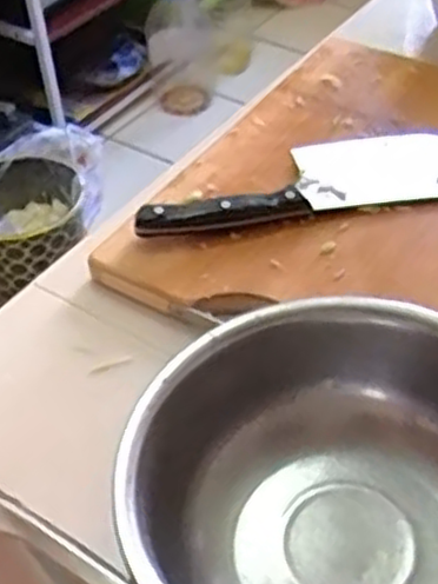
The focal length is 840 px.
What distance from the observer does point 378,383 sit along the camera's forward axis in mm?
483

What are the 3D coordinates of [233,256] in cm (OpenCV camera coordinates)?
(1.1, -2.5, 59.5)

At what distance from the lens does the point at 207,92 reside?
2204 millimetres

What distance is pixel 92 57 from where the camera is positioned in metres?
2.179

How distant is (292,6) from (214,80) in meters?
0.329

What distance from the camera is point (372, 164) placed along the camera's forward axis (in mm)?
643

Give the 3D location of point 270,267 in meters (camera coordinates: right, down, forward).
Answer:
(0.037, -0.017, 0.591)

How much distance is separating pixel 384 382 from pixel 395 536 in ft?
0.281

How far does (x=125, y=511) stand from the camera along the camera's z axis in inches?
15.60

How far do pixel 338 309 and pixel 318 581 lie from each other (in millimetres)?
149

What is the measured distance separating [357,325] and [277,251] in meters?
0.131

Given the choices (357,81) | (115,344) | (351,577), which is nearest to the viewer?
(351,577)

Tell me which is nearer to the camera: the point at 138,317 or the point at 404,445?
the point at 404,445

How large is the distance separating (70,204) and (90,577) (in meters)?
1.190

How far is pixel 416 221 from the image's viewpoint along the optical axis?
0.618m

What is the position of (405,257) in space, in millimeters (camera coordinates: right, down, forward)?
(134, -25, 598)

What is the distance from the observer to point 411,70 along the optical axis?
780 millimetres

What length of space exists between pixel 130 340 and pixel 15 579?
0.575 ft

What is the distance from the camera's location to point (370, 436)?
48.6 cm

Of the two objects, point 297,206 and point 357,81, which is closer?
point 297,206

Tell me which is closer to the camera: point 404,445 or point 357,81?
point 404,445

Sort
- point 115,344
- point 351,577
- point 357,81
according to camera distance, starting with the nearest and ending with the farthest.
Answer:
point 351,577, point 115,344, point 357,81

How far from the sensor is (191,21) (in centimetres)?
210.3
